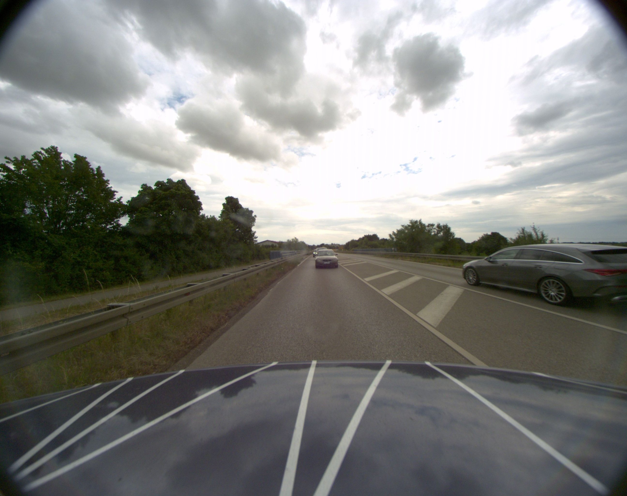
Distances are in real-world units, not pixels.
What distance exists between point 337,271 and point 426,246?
15.4 m

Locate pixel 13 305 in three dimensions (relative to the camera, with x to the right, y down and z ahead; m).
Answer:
(-12.75, 2.31, 9.32)

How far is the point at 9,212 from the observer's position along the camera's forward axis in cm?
1020

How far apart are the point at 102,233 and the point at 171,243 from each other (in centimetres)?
412

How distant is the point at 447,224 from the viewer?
29072 mm

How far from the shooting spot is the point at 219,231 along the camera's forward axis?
1990 cm

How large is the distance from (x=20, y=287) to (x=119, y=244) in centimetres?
445

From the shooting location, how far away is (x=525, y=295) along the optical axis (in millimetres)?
5905

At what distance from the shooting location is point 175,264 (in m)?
16.2

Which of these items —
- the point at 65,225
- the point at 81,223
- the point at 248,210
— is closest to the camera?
the point at 65,225

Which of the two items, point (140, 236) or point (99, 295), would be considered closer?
point (99, 295)

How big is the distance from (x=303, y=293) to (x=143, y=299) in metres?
7.19

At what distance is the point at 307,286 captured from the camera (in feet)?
31.2

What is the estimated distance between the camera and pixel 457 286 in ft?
28.0

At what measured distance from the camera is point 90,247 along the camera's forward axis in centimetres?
1223

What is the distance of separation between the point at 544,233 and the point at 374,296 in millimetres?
13578

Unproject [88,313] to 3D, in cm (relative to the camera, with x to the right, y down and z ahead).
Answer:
(-803, 223, 781)

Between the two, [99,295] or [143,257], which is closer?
[99,295]

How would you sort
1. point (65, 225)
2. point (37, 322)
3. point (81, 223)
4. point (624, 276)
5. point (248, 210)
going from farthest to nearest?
point (248, 210) > point (81, 223) > point (65, 225) > point (37, 322) > point (624, 276)

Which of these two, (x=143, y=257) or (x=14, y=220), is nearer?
(x=14, y=220)

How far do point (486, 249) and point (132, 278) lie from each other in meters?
91.8

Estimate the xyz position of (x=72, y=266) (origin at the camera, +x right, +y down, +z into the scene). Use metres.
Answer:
(-12.20, 0.80, 11.07)

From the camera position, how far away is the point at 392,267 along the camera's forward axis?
16.3m
